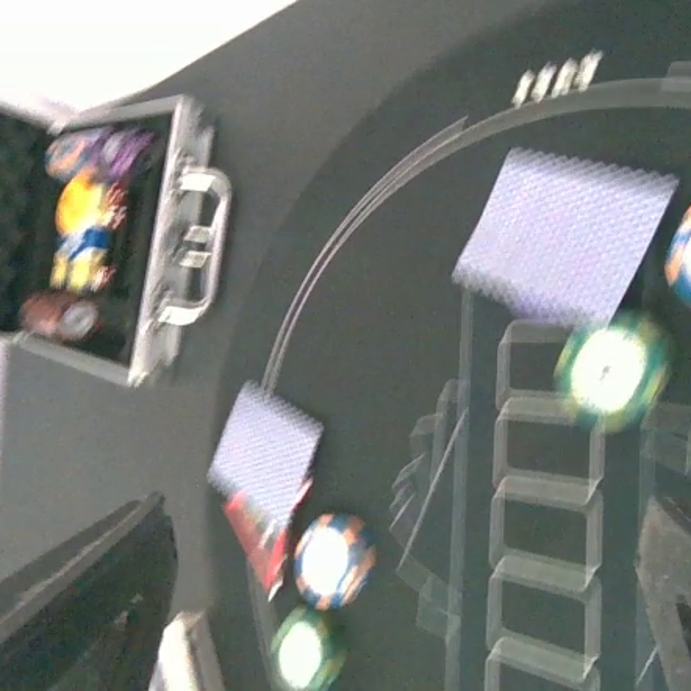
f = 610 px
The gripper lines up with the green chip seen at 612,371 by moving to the right.
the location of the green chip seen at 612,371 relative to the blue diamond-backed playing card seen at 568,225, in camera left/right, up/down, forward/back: 0.01 m to the right, 0.06 m down and 0.03 m back
